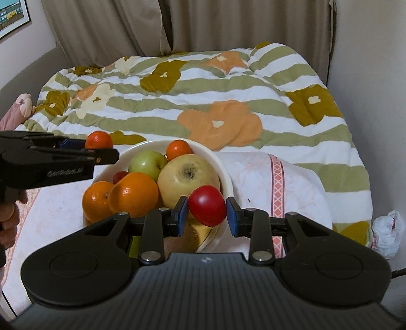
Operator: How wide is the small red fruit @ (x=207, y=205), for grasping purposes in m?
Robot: 0.027 meters
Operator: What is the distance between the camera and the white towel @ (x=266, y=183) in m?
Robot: 0.240 meters
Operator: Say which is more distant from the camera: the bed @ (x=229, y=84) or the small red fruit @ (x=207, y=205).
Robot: the bed
